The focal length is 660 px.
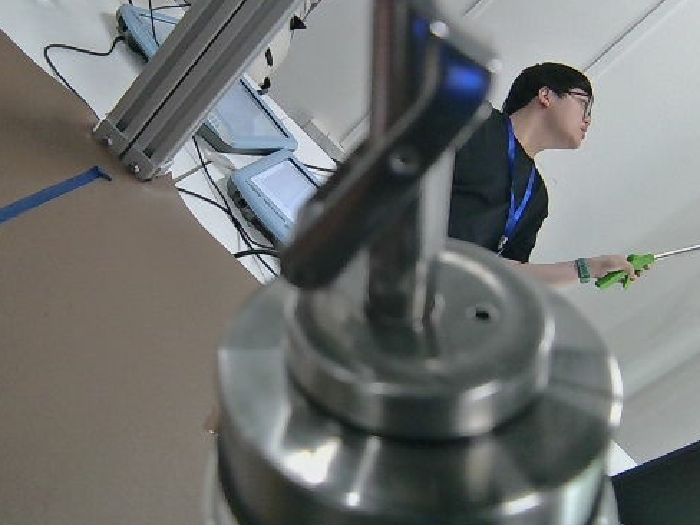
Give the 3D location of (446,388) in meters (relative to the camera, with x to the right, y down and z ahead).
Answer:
(0.019, 0.025, 0.133)

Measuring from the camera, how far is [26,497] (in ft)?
1.125

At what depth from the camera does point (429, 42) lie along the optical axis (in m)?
0.119

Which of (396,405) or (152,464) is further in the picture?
(152,464)

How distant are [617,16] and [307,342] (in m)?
2.441

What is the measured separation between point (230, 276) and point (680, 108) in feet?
7.164

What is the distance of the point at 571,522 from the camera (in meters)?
0.138

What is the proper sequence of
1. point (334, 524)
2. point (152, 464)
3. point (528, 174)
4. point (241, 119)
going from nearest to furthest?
point (334, 524) < point (152, 464) < point (241, 119) < point (528, 174)

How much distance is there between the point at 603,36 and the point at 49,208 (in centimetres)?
221.8

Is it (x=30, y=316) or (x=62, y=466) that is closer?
(x=62, y=466)

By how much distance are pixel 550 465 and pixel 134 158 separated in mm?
517

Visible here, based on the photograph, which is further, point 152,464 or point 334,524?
point 152,464

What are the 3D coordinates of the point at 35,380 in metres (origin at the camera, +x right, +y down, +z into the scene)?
(-0.187, 0.070, 0.389)

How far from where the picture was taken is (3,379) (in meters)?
0.375

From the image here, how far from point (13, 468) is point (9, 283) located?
0.418 ft

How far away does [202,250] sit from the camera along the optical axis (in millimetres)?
597

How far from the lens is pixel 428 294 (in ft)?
0.481

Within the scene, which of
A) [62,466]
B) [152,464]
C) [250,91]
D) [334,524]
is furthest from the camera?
[250,91]

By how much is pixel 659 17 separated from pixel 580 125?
2.410 feet

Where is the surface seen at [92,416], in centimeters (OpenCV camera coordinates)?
(-15.7, 9.4, 40.3)

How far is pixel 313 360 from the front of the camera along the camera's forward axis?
141mm

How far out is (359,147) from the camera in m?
0.135

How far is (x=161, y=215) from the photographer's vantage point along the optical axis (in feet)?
1.914
